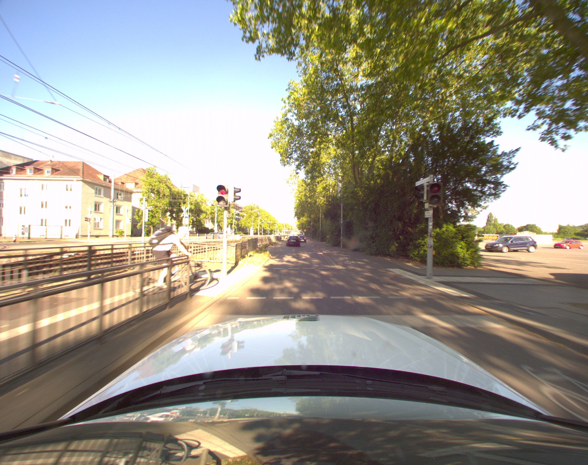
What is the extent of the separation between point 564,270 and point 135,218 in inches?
2343

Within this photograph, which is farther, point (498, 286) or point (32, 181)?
point (32, 181)

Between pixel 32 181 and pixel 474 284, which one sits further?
pixel 32 181

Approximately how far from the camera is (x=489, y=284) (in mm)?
6704

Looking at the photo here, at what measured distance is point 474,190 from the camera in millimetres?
9958

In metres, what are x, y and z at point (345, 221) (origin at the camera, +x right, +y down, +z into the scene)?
(5.96, -1.14, 27.69)

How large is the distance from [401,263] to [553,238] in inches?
3767

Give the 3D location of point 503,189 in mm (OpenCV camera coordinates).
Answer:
(8409, -1686, 8992)

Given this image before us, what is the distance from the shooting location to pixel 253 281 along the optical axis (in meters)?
7.19

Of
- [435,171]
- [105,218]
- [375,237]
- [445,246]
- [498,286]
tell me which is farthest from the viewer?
[105,218]

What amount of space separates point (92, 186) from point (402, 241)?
51.4 metres

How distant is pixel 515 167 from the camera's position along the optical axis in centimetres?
953

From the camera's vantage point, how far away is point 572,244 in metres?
36.7

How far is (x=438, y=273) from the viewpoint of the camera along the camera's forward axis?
884 cm

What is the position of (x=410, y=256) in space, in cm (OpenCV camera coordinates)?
(607, 135, 1186)

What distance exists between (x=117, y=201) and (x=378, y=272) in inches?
2148

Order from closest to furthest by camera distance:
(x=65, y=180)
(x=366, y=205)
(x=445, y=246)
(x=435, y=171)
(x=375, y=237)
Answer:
(x=445, y=246) < (x=435, y=171) < (x=375, y=237) < (x=366, y=205) < (x=65, y=180)

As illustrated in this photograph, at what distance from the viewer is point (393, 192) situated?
12.6 metres

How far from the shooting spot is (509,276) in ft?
27.0

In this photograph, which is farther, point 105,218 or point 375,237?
point 105,218

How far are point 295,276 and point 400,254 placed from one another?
781 centimetres

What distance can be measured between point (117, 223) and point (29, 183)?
13347 mm

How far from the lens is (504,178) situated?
28.6 ft
